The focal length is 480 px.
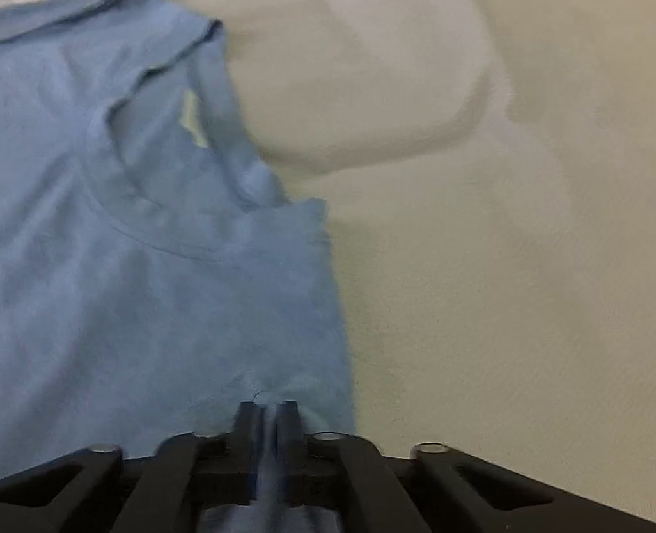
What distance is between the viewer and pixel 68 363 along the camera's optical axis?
0.17 metres

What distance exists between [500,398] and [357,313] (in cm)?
6.7

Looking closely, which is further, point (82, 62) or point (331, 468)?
point (82, 62)

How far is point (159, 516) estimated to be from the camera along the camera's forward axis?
0.200 feet

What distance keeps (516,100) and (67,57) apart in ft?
0.98

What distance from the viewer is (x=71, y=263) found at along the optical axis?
190mm

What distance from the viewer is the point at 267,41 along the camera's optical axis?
0.29 meters

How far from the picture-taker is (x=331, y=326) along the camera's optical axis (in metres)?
0.17

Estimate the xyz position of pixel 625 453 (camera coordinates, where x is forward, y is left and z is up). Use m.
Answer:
(0.164, -0.130, -0.075)

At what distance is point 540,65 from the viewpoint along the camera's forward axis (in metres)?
0.31

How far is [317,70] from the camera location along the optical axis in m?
0.27

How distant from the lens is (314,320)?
0.576 ft

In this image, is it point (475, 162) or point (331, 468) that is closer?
point (331, 468)

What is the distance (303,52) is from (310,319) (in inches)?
7.51

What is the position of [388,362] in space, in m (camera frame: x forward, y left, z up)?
(0.179, -0.023, -0.036)

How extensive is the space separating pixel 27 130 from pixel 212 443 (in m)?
0.23

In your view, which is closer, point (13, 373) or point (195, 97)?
point (13, 373)

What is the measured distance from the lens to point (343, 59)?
28.2 cm

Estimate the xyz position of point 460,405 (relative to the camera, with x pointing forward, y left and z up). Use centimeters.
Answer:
(17.2, -5.1, -5.2)

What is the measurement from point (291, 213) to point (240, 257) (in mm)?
29

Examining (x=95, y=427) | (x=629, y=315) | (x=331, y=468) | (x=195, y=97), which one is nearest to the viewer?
(x=331, y=468)

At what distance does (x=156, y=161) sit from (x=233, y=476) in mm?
180

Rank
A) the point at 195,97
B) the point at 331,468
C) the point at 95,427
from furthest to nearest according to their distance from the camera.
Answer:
the point at 195,97
the point at 95,427
the point at 331,468
